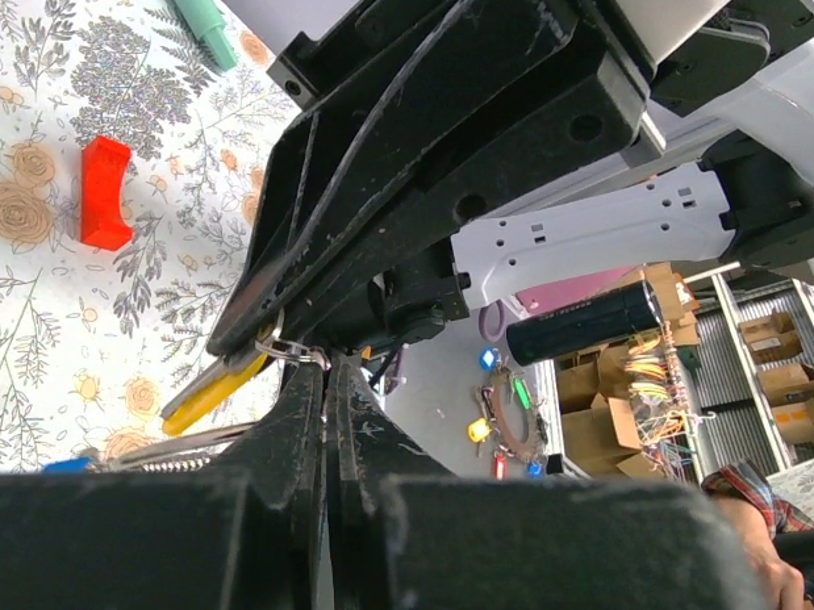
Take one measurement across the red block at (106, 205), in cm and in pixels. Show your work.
Real span ~ 7.9 cm
Edge pixels: (106, 138), (106, 249)
Span in pixels = 249 - 138 = 111 px
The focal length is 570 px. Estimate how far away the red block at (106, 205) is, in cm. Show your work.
Distance = focal length * real span / span in pixels = 570 * 7.9 / 111 = 40.6 cm
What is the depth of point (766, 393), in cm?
329.3
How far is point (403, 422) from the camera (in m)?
0.59
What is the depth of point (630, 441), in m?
2.72
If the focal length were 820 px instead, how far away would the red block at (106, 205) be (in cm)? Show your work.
Distance = focal length * real span / span in pixels = 820 * 7.9 / 111 = 58.4 cm
